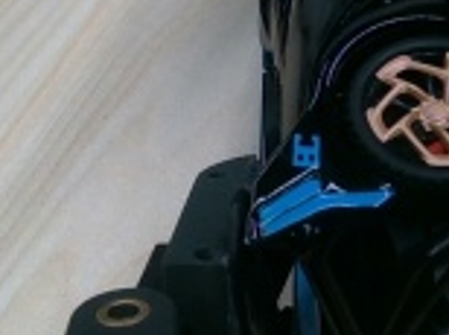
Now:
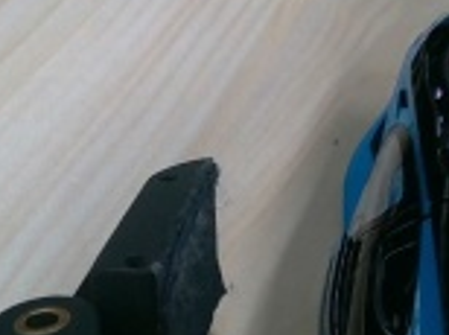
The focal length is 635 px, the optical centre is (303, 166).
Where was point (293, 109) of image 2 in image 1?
out of view
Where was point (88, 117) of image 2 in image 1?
out of view
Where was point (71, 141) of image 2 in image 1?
out of view
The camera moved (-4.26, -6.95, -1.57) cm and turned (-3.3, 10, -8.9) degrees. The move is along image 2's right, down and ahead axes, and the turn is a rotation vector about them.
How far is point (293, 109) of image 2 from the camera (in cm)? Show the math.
Match in image 1: out of view, so can't triangulate
Depth ~ 19.8 cm
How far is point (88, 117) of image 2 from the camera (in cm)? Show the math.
Match in image 1: out of view, so can't triangulate
Depth ~ 18.7 cm
